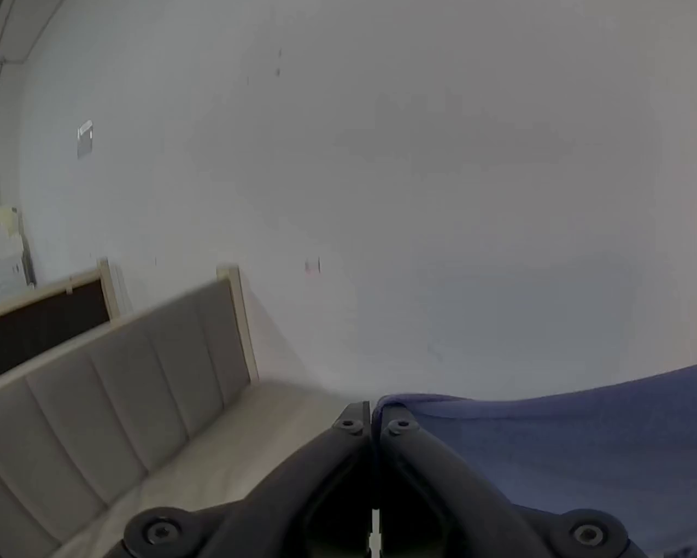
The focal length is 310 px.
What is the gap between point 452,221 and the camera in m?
0.651

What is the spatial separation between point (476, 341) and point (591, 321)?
0.297 m

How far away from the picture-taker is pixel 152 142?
2.957 ft

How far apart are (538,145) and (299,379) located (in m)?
0.917

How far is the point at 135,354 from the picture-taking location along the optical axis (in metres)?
0.581

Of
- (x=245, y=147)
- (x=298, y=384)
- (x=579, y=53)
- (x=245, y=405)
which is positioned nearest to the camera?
(x=579, y=53)

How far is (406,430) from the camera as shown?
8.6cm

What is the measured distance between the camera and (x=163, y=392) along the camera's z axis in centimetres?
64.4

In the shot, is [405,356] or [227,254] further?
[227,254]

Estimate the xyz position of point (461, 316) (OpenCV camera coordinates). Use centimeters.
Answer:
(27.0, 9.1, 70.7)

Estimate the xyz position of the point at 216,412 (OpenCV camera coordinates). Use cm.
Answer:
(-38.9, 38.7, 80.8)

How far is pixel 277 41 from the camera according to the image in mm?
657

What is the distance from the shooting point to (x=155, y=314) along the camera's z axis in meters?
0.651

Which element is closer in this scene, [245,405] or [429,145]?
[429,145]

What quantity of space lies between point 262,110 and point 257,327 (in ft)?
2.078

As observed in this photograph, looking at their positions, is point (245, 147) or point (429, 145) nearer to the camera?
point (429, 145)

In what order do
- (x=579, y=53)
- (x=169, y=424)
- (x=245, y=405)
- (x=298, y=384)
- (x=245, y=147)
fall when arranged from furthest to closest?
(x=298, y=384), (x=245, y=405), (x=245, y=147), (x=169, y=424), (x=579, y=53)

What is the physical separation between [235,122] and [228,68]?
17.8cm

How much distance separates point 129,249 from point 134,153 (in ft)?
1.272

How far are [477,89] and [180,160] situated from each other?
2.897 feet

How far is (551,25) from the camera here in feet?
1.394

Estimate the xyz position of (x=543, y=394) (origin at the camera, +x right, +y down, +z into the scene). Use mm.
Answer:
(512, 315, 681)

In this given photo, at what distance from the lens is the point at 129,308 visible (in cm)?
122.8
